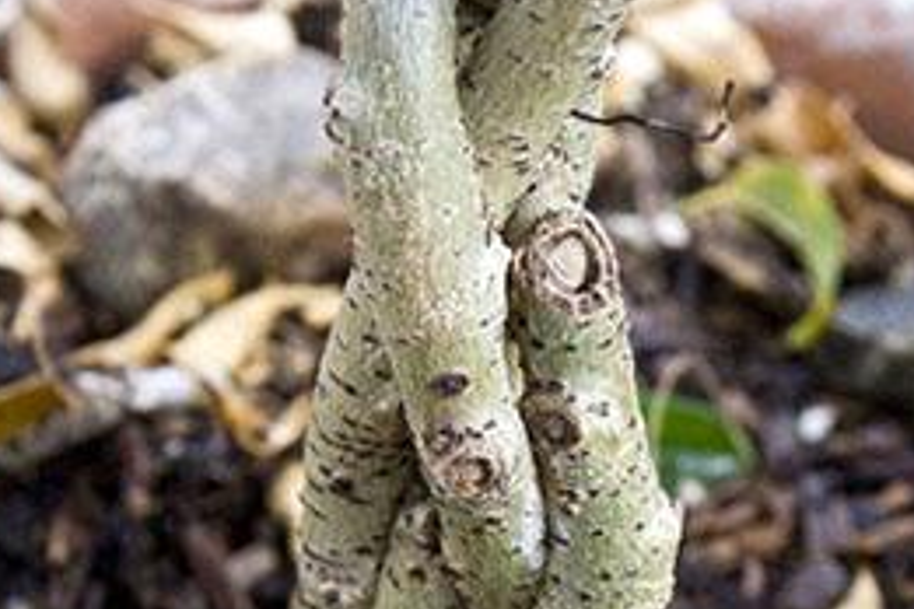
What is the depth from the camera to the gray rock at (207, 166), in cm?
80.6
